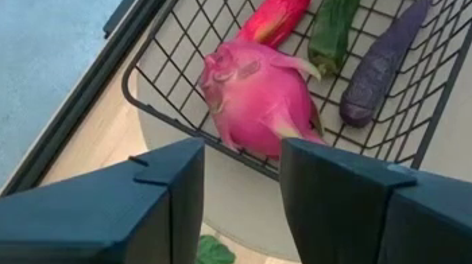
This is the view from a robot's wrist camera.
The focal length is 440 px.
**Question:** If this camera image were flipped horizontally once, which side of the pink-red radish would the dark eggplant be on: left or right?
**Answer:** left

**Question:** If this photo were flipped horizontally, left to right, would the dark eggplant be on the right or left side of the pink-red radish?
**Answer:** left

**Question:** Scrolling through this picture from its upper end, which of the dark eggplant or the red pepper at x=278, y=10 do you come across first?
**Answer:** the red pepper

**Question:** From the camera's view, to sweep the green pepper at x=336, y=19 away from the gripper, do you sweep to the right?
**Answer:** yes

